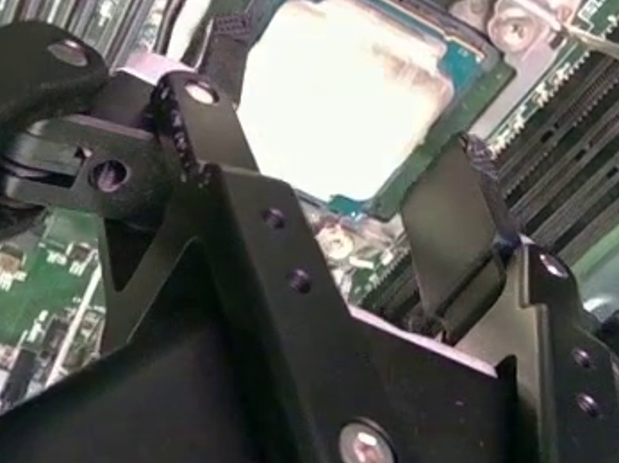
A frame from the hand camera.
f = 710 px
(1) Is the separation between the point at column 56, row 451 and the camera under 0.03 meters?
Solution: no
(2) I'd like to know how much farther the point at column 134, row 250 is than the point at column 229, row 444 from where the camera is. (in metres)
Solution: about 0.040 meters
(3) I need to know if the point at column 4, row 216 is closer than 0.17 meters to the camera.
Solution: yes
